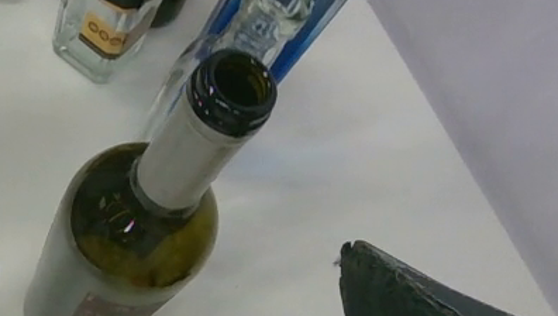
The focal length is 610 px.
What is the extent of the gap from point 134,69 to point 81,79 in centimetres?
5.2

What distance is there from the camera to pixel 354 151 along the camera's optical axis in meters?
0.618

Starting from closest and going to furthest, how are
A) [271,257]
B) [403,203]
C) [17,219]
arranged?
1. [17,219]
2. [271,257]
3. [403,203]

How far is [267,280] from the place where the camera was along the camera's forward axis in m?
0.503

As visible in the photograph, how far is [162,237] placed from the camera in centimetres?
25.5

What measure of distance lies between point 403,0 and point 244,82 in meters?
0.565

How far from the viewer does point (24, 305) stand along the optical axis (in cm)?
39.3

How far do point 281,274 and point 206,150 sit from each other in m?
0.326

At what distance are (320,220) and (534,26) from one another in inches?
10.80

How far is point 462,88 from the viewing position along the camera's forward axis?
2.265 ft

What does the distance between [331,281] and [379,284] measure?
16.36 inches

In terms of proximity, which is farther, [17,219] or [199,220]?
[17,219]

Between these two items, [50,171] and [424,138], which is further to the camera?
[424,138]

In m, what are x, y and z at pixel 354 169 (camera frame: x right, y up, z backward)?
(0.069, -0.012, -0.606)

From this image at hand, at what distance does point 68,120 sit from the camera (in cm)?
48.4

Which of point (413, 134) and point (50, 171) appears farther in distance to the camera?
point (413, 134)

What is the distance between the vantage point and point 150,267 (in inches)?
10.13

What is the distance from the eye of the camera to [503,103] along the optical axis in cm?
66.0

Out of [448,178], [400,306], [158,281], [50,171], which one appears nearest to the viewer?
[400,306]

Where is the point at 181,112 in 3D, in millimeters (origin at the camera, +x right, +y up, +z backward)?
(-33, 15, -200)

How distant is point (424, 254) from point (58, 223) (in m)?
0.406

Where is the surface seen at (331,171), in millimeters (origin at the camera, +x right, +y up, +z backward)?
(47, -13, -592)

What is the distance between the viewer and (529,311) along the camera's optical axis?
62.5 centimetres
